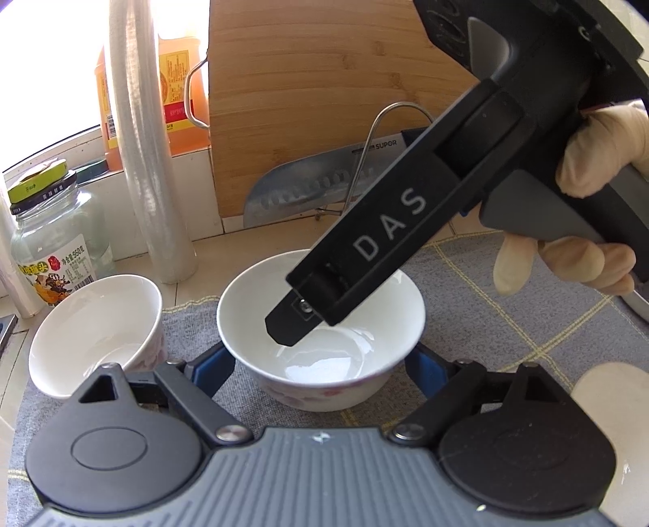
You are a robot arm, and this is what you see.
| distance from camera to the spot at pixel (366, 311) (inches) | 7.2 |
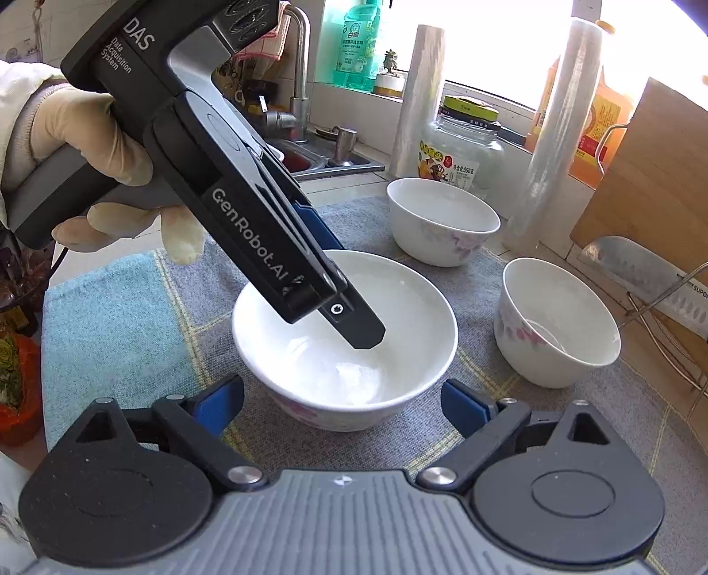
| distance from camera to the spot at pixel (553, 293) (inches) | 9.1 |
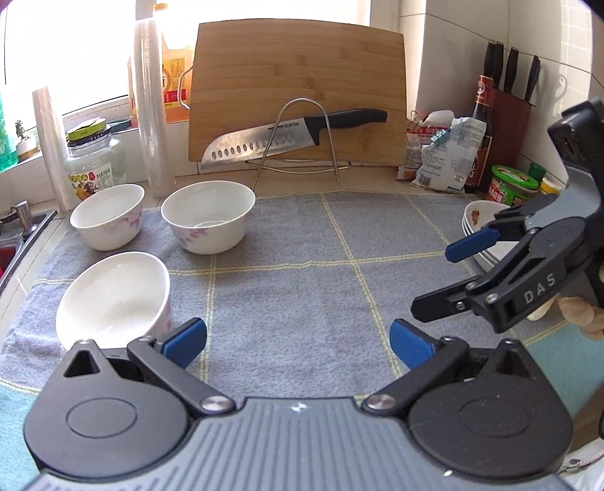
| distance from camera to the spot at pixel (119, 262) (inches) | 8.5 |
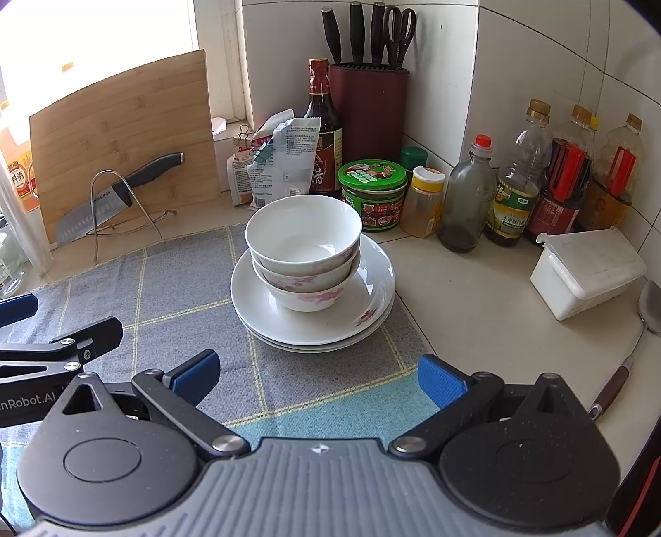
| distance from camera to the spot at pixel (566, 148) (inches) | 12.2 |
